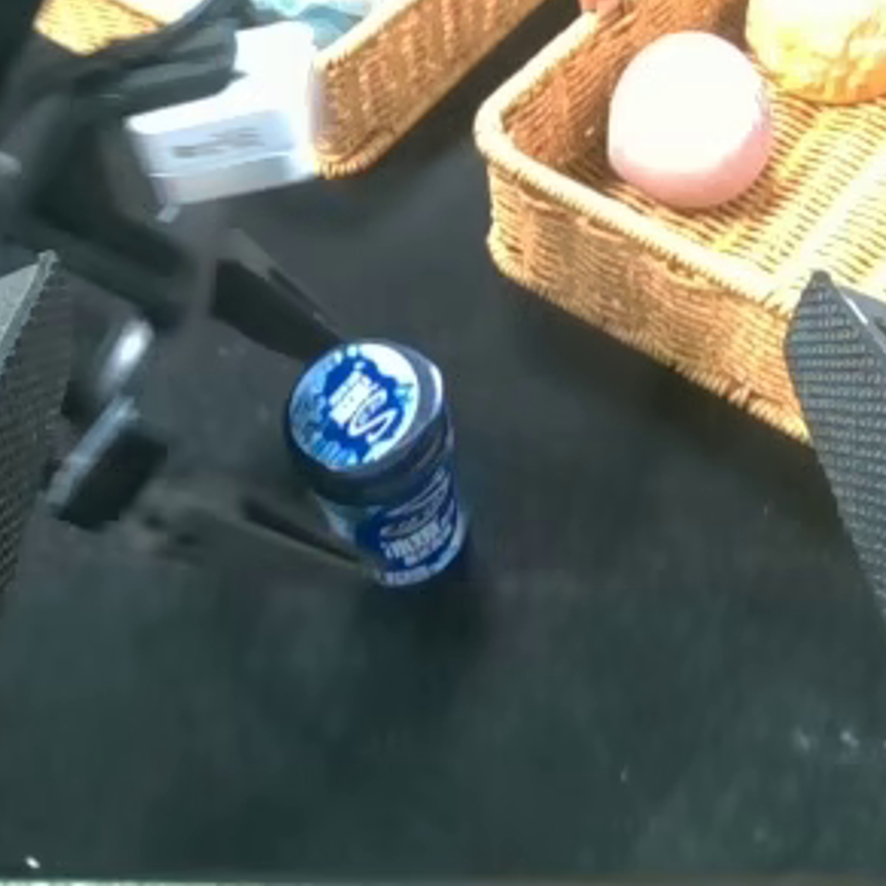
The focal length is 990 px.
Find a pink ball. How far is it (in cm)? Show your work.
Position in the image: (689, 138)
Opposite edges: (691, 35), (691, 208)
Size in pixels = 208 - 35 = 173 px
Actual size ≈ 6.8 cm
Distance from the camera = focal length × actual size / size in pixels = 990 × 6.8 / 173 = 38.9 cm
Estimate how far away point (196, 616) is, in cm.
35.4
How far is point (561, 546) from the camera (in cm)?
34.2
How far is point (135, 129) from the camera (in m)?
0.228
